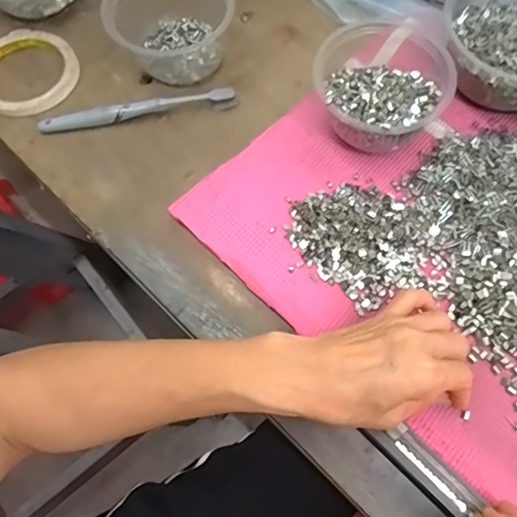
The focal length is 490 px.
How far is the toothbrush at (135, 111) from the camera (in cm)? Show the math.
Opposite edges: (38, 128), (235, 93)
Actual span across the view: about 18.8 cm
Span in pixels = sqrt((235 - 38)^2 + (128 - 93)^2) = 200 px
Distance from the camera = focal length * actual span / span in pixels = 490 * 18.8 / 200 = 46.1 cm
